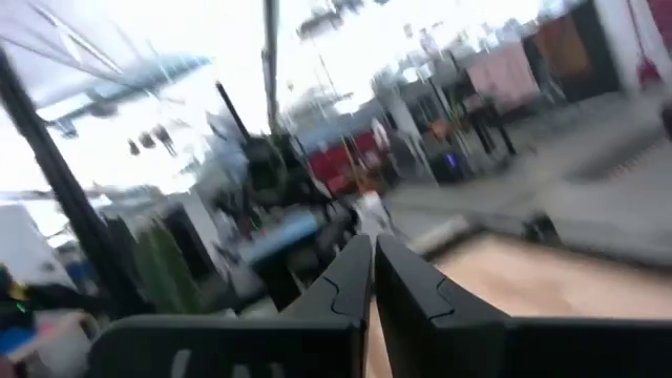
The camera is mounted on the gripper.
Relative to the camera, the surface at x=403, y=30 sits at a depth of 4477 millimetres.
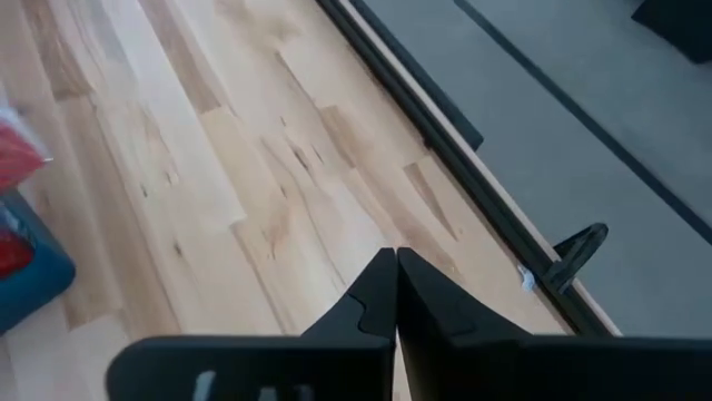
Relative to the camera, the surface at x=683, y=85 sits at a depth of 1788 millimetres.
